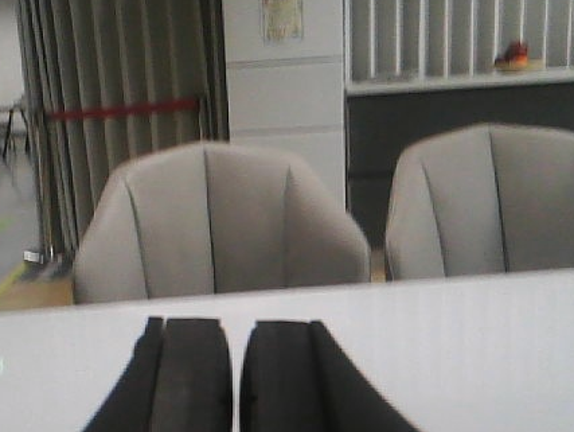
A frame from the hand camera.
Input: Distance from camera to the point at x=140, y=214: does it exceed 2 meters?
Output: no
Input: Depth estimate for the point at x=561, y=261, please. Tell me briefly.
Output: The distance from the camera to the point at x=561, y=261 is 119.4 centimeters.
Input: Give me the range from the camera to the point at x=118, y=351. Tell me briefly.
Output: The camera is separated from the point at x=118, y=351 by 70.3 centimeters.
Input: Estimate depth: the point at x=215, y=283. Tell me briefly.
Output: The range from the camera to the point at x=215, y=283 is 115.3 centimeters.
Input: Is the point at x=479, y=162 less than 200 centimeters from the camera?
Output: yes
